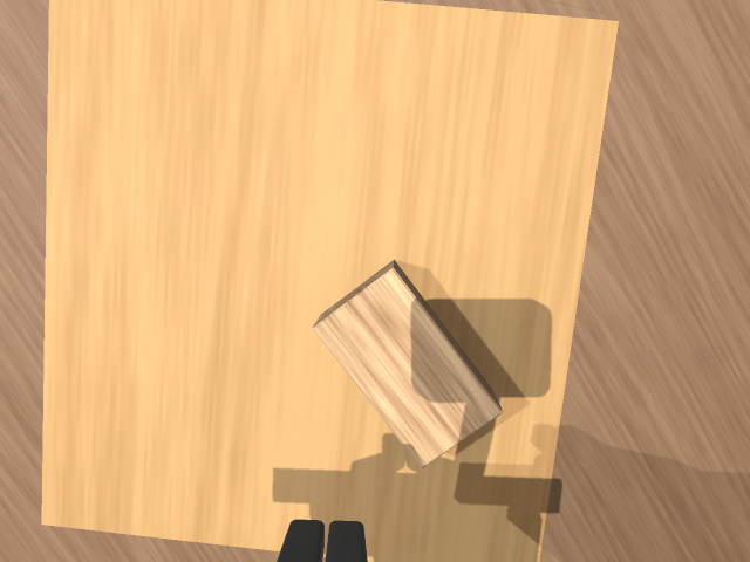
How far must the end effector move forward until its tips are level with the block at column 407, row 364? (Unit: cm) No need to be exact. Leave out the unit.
12
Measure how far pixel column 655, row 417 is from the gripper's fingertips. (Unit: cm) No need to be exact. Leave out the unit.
21
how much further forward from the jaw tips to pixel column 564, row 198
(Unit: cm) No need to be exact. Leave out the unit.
17
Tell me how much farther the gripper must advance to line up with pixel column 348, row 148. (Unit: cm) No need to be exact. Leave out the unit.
17
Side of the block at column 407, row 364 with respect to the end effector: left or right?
right
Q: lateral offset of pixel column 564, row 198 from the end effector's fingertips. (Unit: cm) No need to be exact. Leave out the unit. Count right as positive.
10
